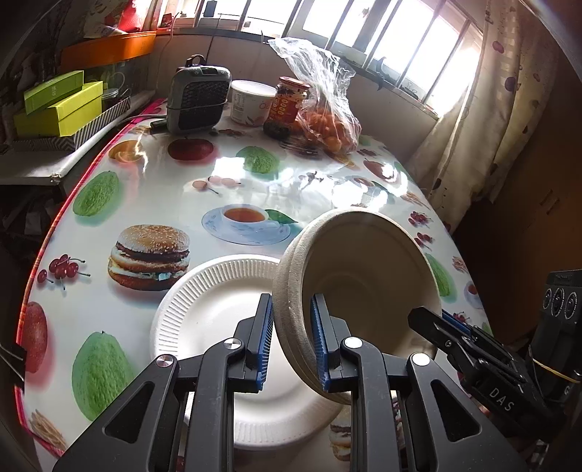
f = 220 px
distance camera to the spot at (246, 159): 0.356 m
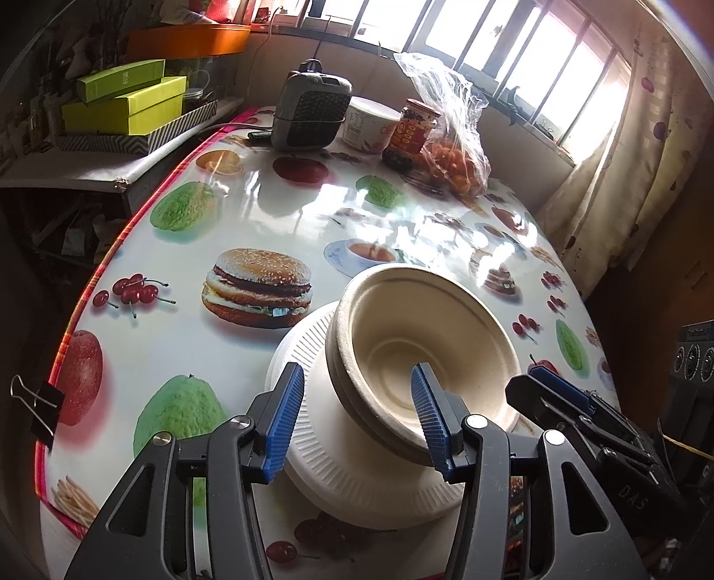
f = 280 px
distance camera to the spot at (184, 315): 0.185 m
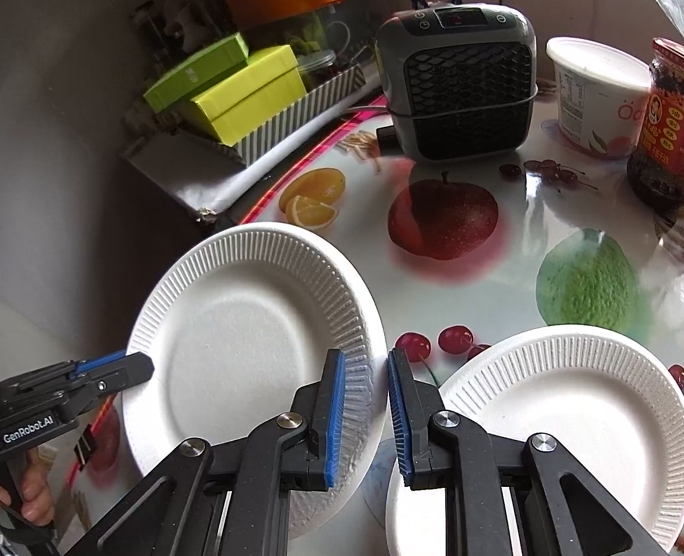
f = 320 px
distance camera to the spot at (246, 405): 0.150 m
